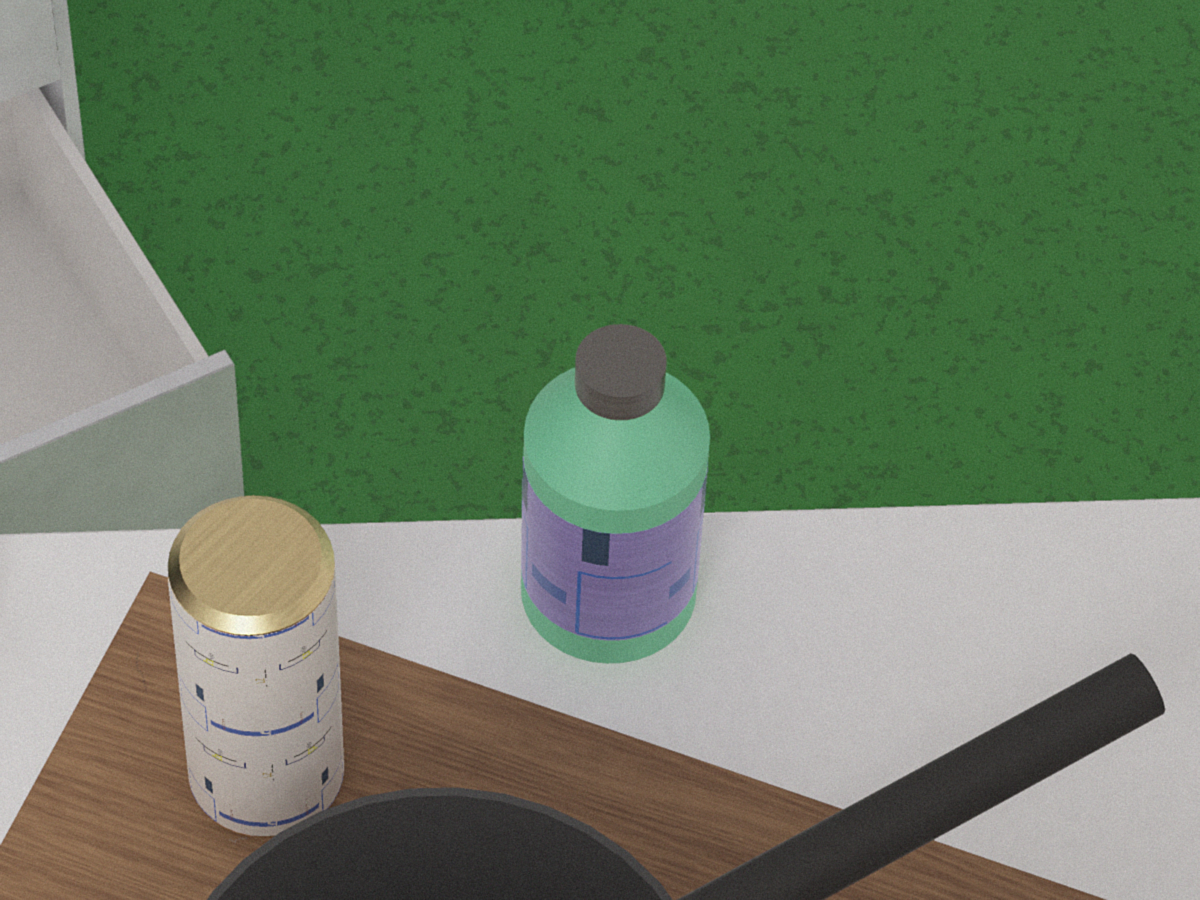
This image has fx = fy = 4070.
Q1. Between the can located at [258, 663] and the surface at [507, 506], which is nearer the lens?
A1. can located at [258, 663]

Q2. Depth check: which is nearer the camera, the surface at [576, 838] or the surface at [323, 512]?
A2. surface at [576, 838]

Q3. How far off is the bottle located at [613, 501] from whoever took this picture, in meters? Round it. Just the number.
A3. 1.3

